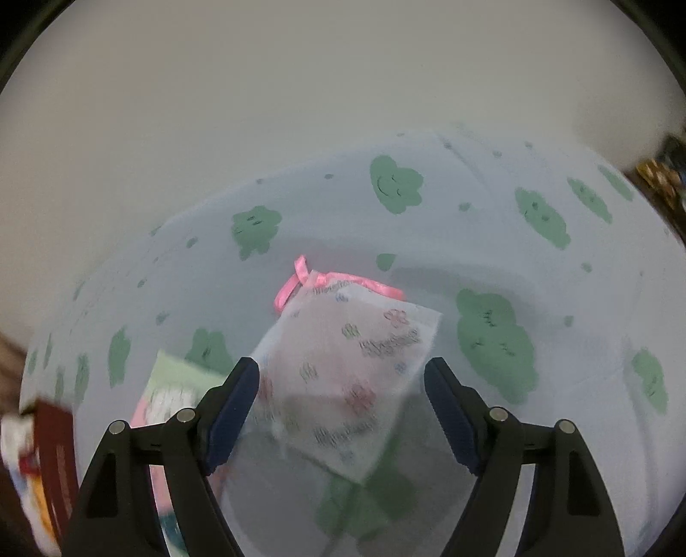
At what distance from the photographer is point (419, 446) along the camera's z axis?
0.106 meters

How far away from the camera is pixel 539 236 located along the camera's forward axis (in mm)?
153

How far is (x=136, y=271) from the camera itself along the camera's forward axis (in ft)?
0.748

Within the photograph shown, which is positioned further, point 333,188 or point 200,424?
point 333,188

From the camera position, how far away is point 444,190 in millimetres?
192

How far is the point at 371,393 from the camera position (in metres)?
0.124

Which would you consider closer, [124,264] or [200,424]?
[200,424]

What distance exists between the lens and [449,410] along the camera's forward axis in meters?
0.079

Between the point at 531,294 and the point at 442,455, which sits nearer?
the point at 442,455

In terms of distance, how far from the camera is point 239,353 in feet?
0.503

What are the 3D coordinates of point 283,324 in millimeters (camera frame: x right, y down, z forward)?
(-35, 20, 154)

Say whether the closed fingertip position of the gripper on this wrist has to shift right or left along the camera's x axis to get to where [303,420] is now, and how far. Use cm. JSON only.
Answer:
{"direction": "left", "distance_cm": 2.1}

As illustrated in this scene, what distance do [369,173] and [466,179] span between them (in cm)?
8.5

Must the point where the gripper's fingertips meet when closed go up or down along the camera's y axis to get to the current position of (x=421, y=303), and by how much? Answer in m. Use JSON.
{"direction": "up", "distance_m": 0.029}

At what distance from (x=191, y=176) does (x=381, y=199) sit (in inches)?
7.60

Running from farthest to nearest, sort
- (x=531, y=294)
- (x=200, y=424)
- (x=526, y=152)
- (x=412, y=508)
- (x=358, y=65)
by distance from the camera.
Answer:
(x=526, y=152), (x=358, y=65), (x=531, y=294), (x=412, y=508), (x=200, y=424)

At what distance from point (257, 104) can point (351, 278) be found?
0.182m

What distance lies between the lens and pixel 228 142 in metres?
0.207

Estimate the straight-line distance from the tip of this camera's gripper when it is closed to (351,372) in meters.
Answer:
0.006

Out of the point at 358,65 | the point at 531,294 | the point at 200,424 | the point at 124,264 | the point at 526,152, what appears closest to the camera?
the point at 200,424

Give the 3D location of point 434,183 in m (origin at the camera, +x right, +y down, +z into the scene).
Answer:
(0.077, -0.089, 0.198)

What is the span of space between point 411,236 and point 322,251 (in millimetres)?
62

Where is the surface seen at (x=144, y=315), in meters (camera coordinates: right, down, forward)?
(-0.183, 0.023, 0.193)

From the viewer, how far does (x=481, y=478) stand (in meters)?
0.046

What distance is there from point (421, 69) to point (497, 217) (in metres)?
0.165

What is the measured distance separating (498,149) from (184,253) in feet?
1.091

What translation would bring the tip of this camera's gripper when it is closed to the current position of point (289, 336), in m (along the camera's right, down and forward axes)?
(-0.031, -0.010, 0.018)
